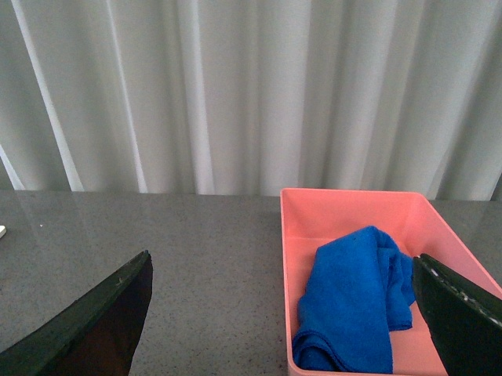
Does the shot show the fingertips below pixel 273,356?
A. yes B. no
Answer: B
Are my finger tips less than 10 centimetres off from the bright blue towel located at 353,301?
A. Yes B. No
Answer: B
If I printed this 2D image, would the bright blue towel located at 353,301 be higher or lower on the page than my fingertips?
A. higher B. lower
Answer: B
